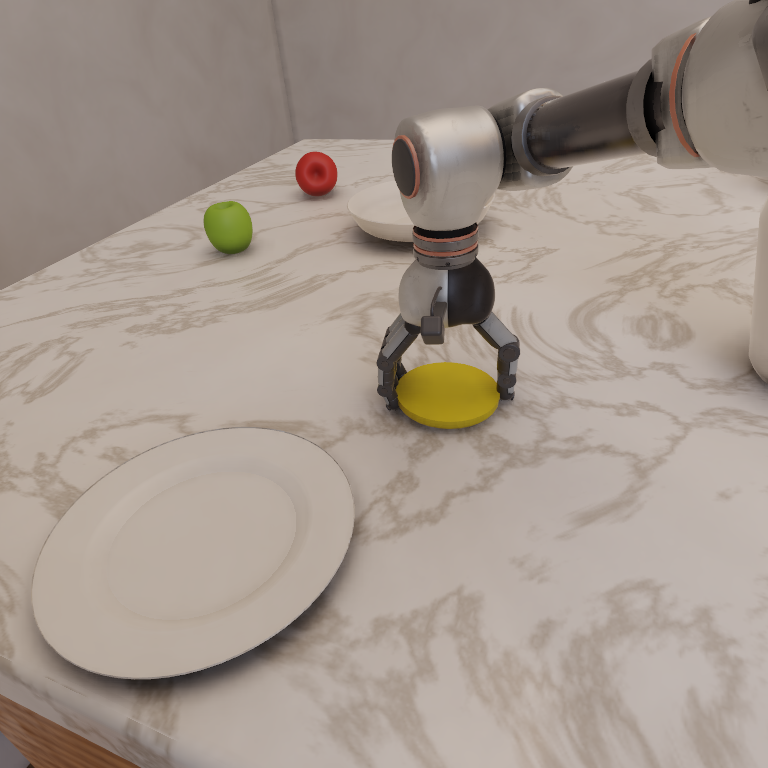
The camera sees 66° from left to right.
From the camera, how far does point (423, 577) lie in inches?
17.76

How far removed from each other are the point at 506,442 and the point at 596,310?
295 millimetres

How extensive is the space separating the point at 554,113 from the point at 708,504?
1.096ft

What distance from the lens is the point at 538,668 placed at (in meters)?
0.385

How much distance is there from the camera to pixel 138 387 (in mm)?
710

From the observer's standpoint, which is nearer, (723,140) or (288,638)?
(723,140)

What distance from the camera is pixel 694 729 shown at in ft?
1.139

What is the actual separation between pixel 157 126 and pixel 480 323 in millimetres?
3234

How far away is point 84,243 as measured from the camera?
2.893 meters

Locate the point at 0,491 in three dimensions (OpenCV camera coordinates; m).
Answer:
(-0.376, 0.105, 0.575)

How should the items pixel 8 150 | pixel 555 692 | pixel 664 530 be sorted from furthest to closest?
pixel 8 150, pixel 664 530, pixel 555 692

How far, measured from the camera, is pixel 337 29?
3.839 meters

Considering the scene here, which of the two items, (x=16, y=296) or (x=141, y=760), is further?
(x=16, y=296)

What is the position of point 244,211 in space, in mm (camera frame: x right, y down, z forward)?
(-241, -298, 1014)

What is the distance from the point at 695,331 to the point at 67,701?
2.364 ft

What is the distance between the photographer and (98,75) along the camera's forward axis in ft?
9.245

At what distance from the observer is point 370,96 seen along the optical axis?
3.997 m

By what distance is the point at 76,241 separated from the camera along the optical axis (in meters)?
2.850

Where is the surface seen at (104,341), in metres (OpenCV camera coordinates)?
(-0.388, -0.059, 0.815)

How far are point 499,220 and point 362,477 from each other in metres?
0.687

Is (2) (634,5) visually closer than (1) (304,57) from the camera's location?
Yes

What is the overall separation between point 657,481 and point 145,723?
0.435m

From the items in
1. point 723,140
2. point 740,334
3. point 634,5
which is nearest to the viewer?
point 723,140
